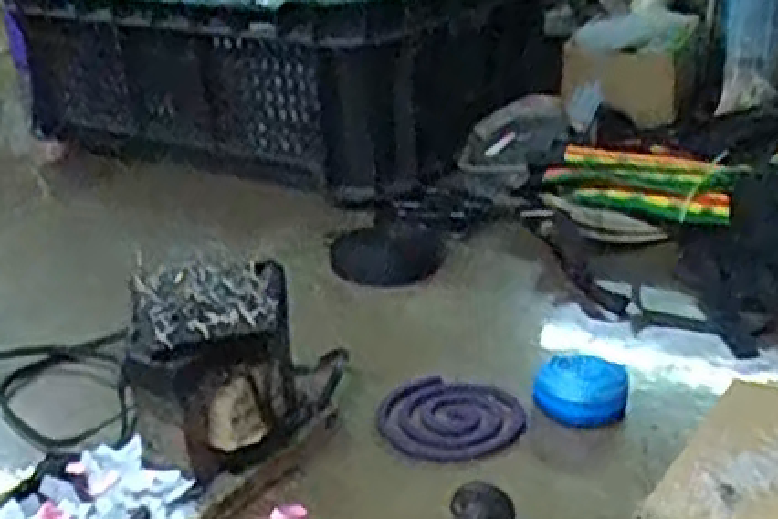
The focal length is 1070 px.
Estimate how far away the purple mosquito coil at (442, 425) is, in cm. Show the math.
Endpoints: (377, 410), (525, 430)
Real size: about 9.0 cm
Apparent size = sqrt((525 - 377)^2 + (430 - 410)^2) = 149 px
Depth = focal length * real size / apparent size = 1070 * 9.0 / 149 = 64.6 cm
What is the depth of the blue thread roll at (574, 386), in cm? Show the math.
Endpoints: (532, 390), (628, 390)
Real size: about 5.7 cm
Apparent size = 628 - 532 = 96 px
Depth = focal length * real size / apparent size = 1070 * 5.7 / 96 = 63.5 cm
